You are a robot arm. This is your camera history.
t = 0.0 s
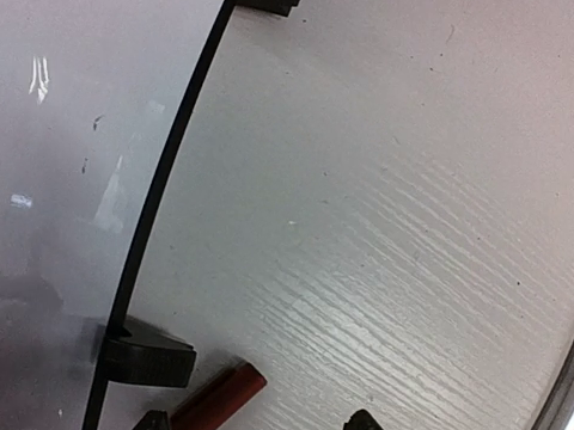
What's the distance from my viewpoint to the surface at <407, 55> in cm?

18.5 cm.

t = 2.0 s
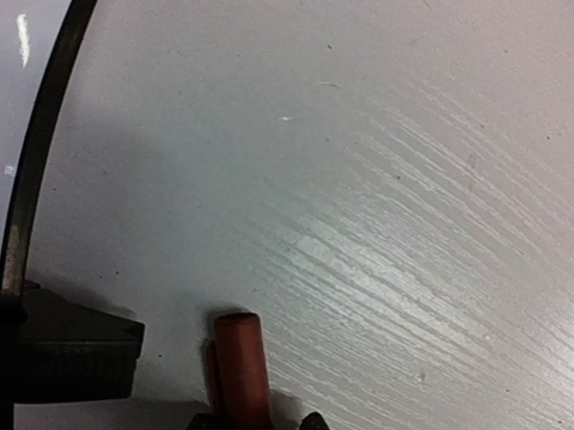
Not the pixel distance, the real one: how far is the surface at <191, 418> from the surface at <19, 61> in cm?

9.1 cm.

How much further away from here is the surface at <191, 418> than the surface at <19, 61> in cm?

3.1 cm.

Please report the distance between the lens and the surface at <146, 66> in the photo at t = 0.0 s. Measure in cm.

11.8 cm.

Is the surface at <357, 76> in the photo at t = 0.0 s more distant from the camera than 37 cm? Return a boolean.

False

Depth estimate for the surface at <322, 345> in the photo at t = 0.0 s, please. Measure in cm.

15.2 cm.

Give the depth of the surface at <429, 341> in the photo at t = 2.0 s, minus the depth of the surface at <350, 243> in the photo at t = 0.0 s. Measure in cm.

-5.8 cm.

